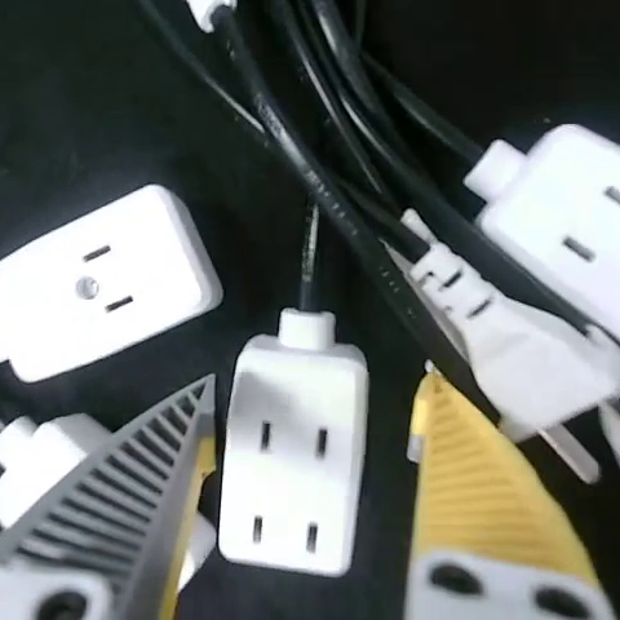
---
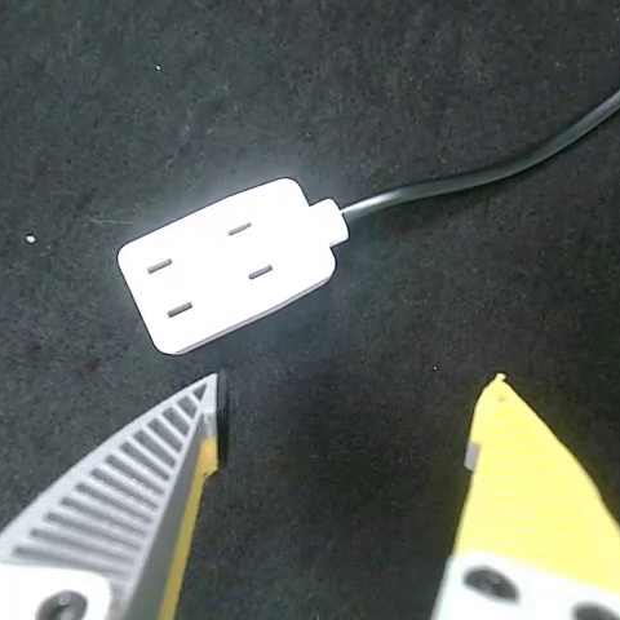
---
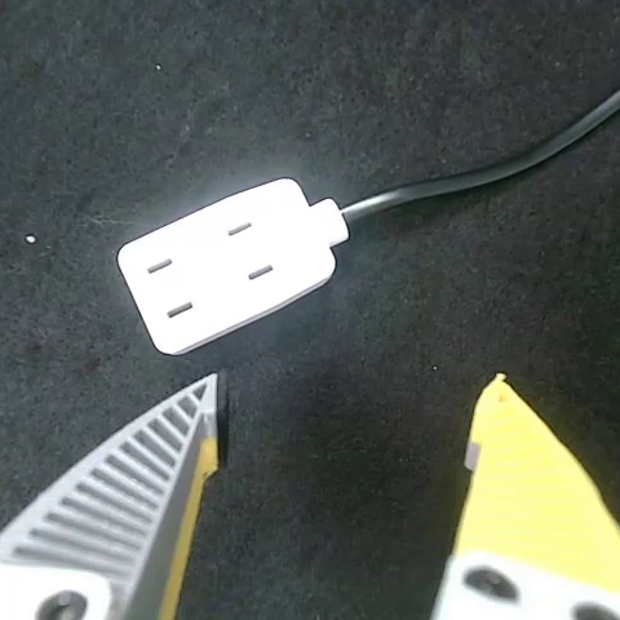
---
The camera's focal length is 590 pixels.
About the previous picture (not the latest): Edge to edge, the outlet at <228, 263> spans 31 millimetres.
